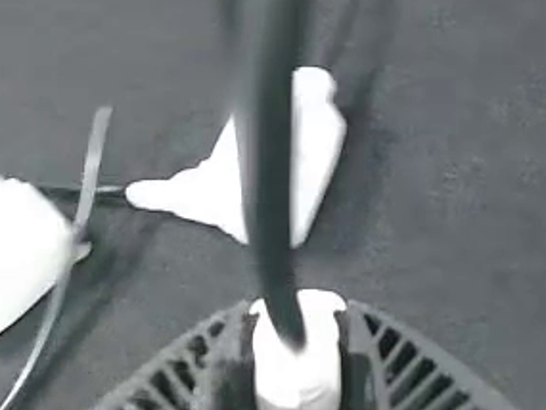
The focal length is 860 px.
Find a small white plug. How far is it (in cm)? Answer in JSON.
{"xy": [297, 386], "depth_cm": 11.9}
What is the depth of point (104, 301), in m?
0.260
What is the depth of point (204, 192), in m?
0.260
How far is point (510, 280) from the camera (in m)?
0.223
